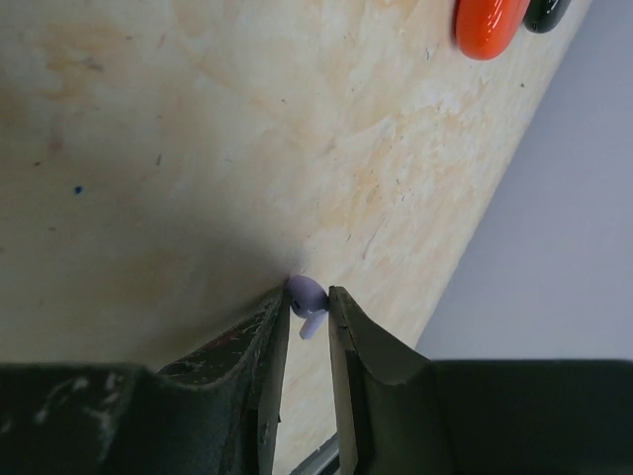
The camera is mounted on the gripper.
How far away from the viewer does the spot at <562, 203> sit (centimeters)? around 52.5 cm
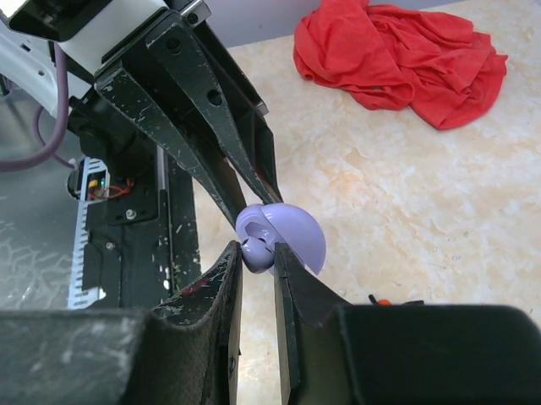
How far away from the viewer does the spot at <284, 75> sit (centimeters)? around 59.4 cm
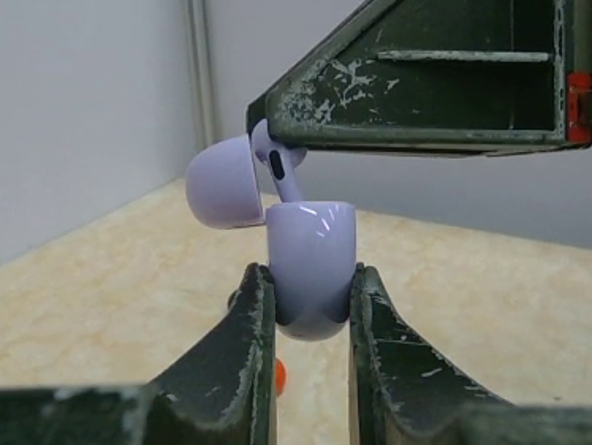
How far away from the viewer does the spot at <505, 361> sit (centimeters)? around 52.9 cm
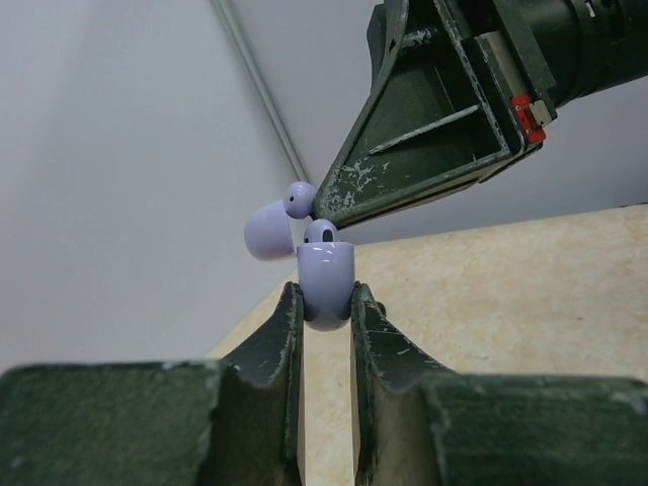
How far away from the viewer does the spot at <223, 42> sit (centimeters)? around 87.5 cm
